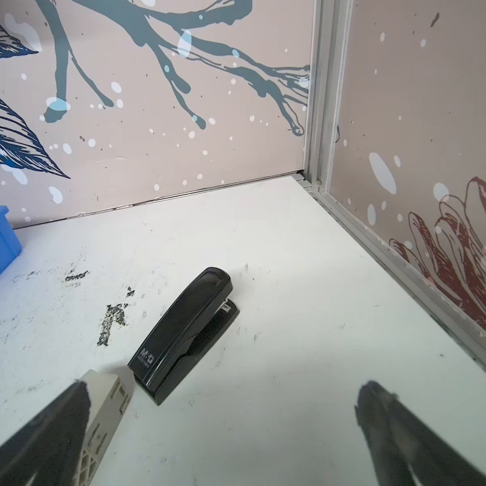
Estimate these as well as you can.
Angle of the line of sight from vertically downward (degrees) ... 53
